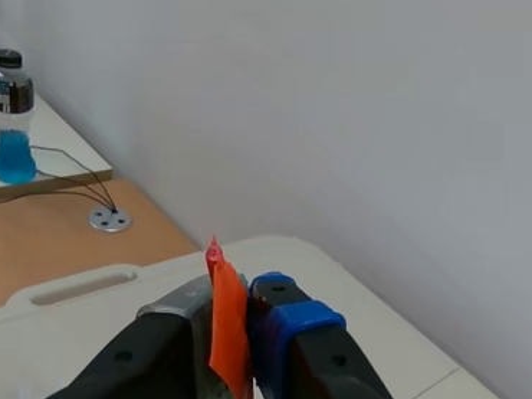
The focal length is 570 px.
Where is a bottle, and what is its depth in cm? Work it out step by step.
Position in the image: (10, 87)
Edge pixels: (9, 49), (12, 183)
Size in pixels = √((12 - 9)² + (183 - 49)²) = 134 px
Actual size ≈ 22.5 cm
Depth = focal length × actual size / size in pixels = 570 × 22.5 / 134 = 95.7 cm
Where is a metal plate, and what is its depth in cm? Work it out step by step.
Position in the image: (102, 219)
Edge pixels: (90, 216), (129, 224)
Size in pixels = √((129 - 90)² + (224 - 216)²) = 40 px
Actual size ≈ 6.8 cm
Depth = focal length × actual size / size in pixels = 570 × 6.8 / 40 = 96.9 cm
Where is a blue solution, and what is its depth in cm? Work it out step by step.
Position in the image: (13, 163)
Edge pixels: (14, 130), (14, 183)
Size in pixels = 183 - 130 = 53 px
Actual size ≈ 9.2 cm
Depth = focal length × actual size / size in pixels = 570 × 9.2 / 53 = 98.9 cm
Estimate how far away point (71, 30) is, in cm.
108.6
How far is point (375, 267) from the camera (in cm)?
72.0
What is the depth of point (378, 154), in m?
0.666
